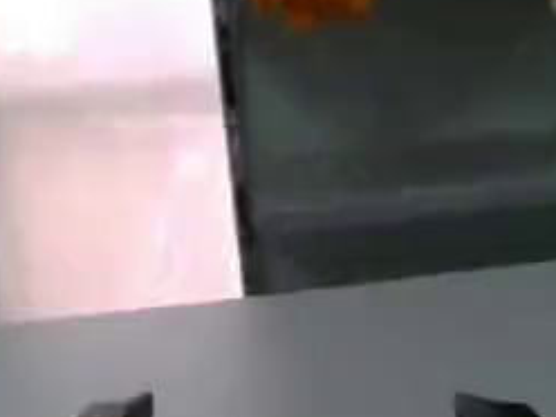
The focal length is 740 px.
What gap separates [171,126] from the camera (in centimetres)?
171.5

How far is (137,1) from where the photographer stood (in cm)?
165.0

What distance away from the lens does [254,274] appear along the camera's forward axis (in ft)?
5.13

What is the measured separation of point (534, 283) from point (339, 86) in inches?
37.63

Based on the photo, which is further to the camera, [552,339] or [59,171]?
[59,171]

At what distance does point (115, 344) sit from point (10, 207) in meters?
1.31

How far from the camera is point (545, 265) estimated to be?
2.122ft

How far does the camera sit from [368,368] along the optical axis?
49.3 cm

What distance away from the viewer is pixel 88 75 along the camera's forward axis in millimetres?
1691

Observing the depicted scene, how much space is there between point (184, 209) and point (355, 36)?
57.7 centimetres

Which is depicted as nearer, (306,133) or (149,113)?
(306,133)

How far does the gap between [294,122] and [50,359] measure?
103.7cm

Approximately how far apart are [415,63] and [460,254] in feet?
1.35

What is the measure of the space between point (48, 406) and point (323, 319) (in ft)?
0.71

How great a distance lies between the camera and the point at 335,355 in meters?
0.52

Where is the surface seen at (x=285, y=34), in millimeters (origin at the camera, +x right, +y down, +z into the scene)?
(14, -345, 1483)

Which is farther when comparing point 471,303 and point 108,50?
point 108,50

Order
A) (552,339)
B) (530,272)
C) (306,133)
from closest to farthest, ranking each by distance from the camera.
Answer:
1. (552,339)
2. (530,272)
3. (306,133)

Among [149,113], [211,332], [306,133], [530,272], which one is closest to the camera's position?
[211,332]

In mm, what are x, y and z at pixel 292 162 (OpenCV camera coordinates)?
(27, -90, 1472)

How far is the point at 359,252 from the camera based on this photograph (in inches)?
61.78

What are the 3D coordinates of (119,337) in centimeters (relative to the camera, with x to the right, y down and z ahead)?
(-12.6, 10.2, 58.2)

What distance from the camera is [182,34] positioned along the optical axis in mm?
1663
